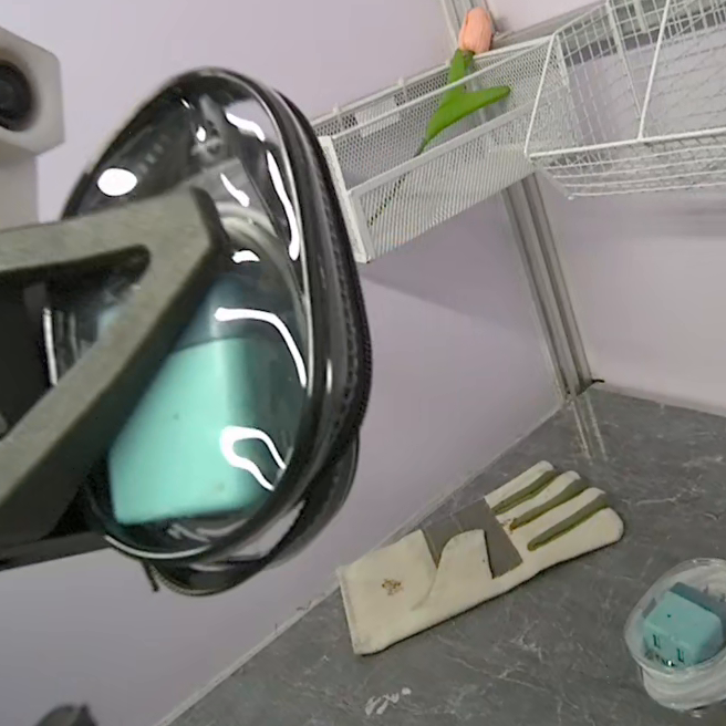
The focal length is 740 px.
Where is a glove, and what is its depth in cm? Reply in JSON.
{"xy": [473, 570], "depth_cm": 67.0}
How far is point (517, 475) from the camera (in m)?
0.788
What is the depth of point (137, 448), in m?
0.155
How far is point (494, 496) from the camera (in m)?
0.760
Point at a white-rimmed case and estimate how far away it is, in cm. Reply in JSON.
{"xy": [697, 632], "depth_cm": 49.3}
